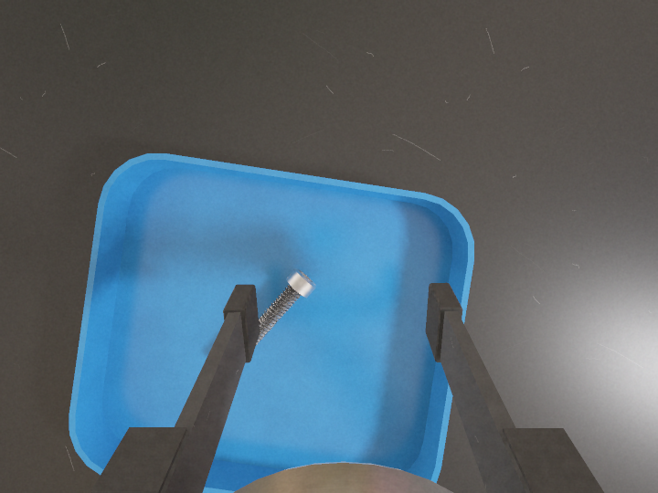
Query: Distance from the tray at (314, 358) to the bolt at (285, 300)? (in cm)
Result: 4.0 cm
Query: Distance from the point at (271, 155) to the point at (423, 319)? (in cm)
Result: 12.8 cm
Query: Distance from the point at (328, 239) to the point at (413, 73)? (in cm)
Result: 10.6 cm
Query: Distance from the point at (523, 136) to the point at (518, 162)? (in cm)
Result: 1.5 cm
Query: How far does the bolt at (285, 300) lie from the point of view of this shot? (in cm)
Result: 22.9 cm
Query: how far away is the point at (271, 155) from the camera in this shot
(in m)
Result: 0.241 m
